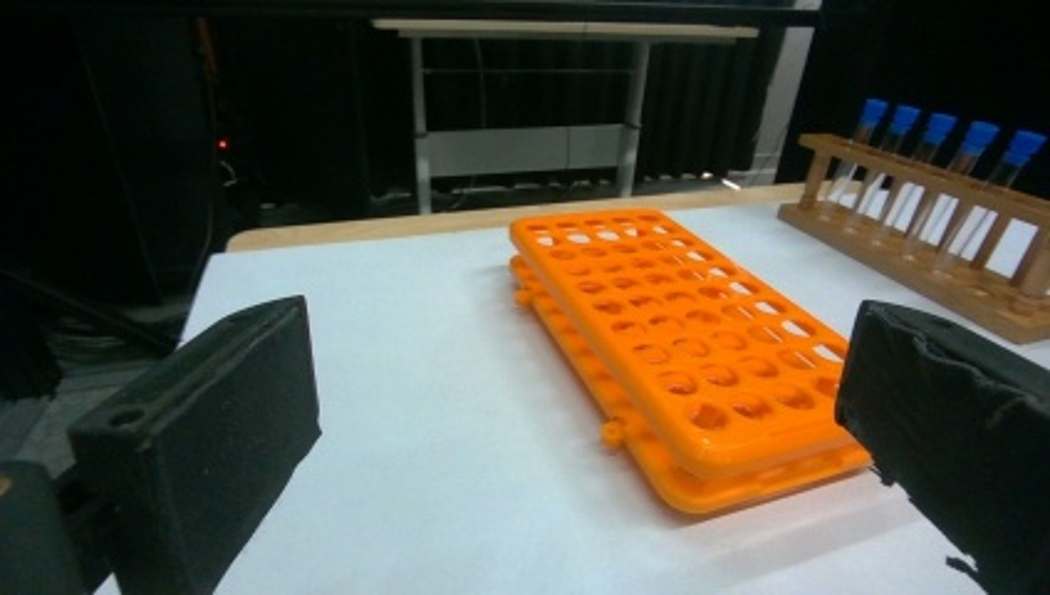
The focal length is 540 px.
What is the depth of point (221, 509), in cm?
6.6
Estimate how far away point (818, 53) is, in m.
1.430
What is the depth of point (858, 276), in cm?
44.9
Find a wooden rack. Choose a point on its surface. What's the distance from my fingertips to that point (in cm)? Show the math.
Where the fingertips would meet: pixel (571, 334), depth ≈ 11.4 cm
Wooden rack: pixel (1001, 301), depth ≈ 38.9 cm
Forward = object depth − fingertip depth = 38.9 − 11.4 = 27.5 cm
Right of the fingertips ≈ 33.8 cm
Down from the fingertips ≈ -0.6 cm
Total distance = √(forward² + right² + down²) = √(27.5² + 33.8² + (-0.6)²) = 43.6 cm
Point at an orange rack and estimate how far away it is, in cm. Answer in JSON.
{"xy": [704, 363], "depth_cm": 25.3}
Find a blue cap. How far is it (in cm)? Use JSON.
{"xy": [981, 130], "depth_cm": 38.8}
